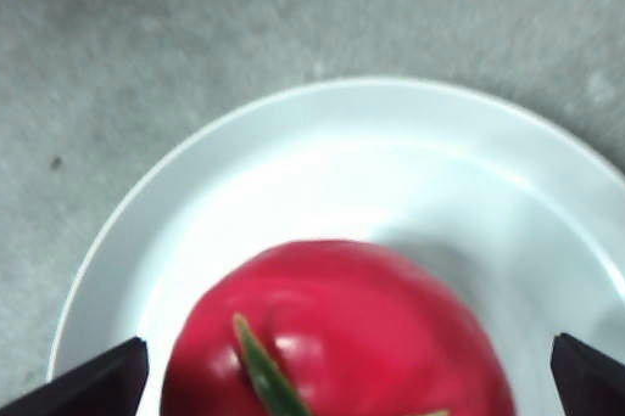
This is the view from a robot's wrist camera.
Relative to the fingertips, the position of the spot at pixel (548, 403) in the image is lower.
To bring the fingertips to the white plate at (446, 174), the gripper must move 0.028 metres right, 0.025 metres up and 0.055 metres forward.
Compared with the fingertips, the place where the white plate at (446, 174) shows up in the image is higher.
